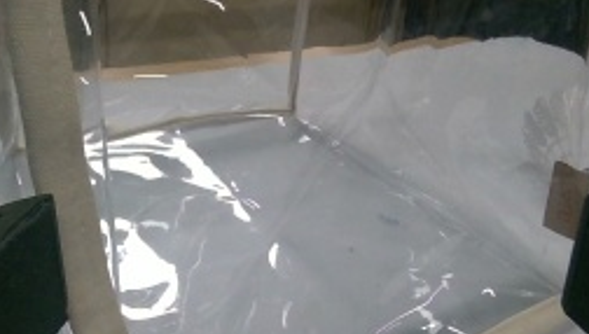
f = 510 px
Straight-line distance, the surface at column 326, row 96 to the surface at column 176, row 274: 0.253 m.
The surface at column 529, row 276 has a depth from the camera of 0.239 m.
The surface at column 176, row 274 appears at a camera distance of 0.214 m.
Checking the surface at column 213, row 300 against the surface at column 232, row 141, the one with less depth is the surface at column 213, row 300.
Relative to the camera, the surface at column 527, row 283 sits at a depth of 0.234 m.
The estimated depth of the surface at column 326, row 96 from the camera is 0.431 m.
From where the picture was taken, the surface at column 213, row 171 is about 0.303 m away.
